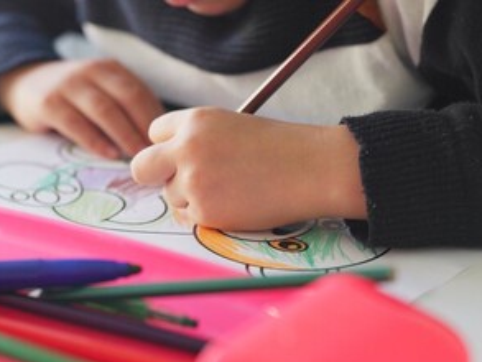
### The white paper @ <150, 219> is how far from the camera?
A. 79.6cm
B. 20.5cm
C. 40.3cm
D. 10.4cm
A. 79.6cm

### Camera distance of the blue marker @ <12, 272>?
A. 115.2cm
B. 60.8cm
B. 60.8cm

